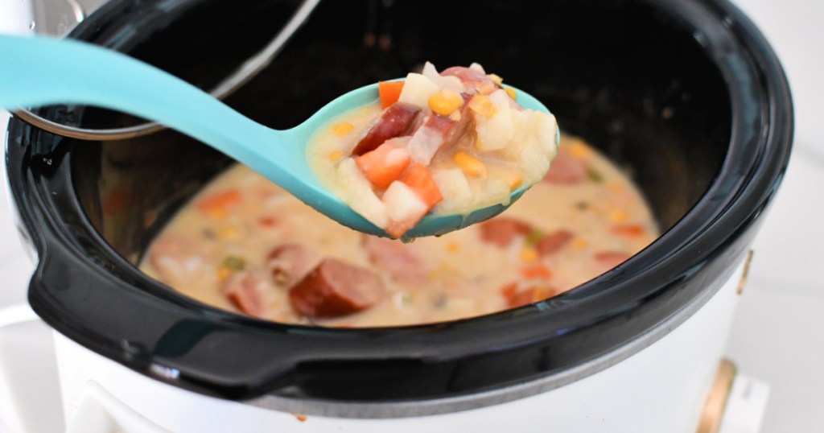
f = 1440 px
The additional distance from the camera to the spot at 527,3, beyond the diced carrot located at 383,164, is 16.3 cm.
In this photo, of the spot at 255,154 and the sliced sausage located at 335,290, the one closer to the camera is the spot at 255,154.
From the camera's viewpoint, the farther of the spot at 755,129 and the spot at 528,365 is the spot at 755,129.
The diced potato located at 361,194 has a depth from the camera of 44.1 cm.
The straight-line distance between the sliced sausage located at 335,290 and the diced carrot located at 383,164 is 11.0 cm.
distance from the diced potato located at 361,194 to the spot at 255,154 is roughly 3.6 cm
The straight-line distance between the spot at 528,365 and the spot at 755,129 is 12.9 cm.
